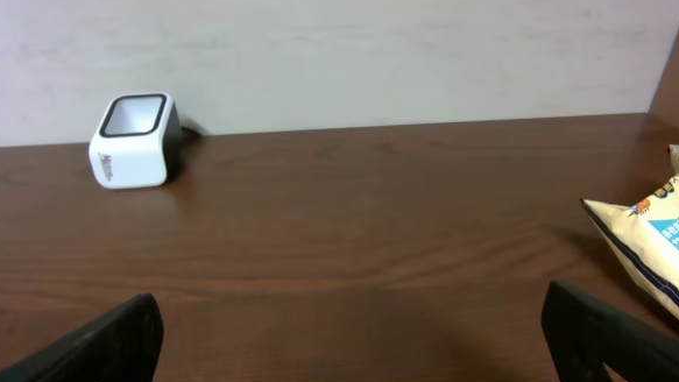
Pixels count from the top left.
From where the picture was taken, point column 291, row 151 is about 53.2 centimetres away.
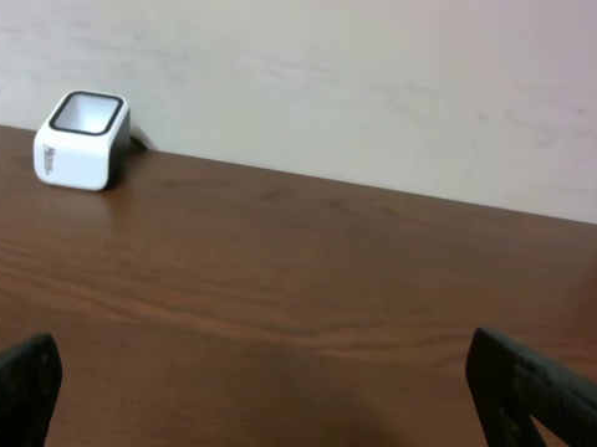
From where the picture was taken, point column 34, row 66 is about 52.2 centimetres away.
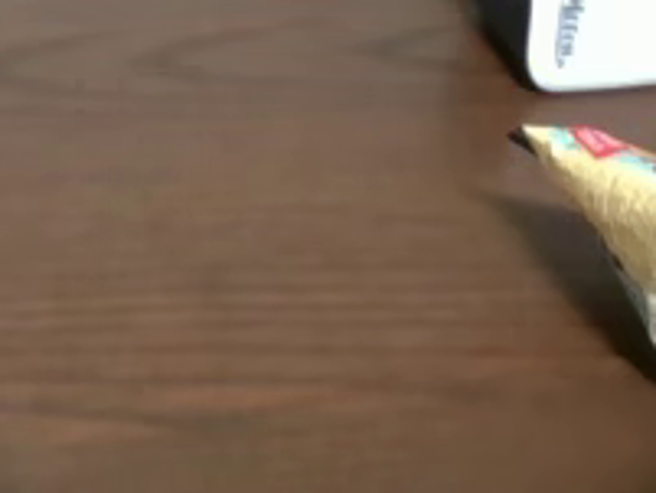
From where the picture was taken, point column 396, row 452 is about 31.8 centimetres away.
